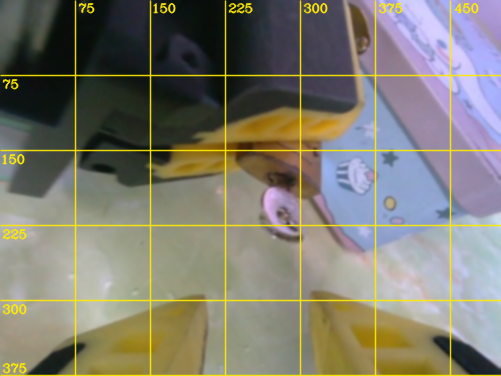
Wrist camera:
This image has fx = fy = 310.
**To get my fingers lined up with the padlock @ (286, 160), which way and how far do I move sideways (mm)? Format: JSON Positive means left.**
{"left_mm": -8}

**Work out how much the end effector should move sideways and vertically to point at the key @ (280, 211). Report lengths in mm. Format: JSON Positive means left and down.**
{"left_mm": -6, "down_mm": -28}

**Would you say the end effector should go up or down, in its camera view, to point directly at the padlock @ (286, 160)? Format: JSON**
{"answer": "up"}

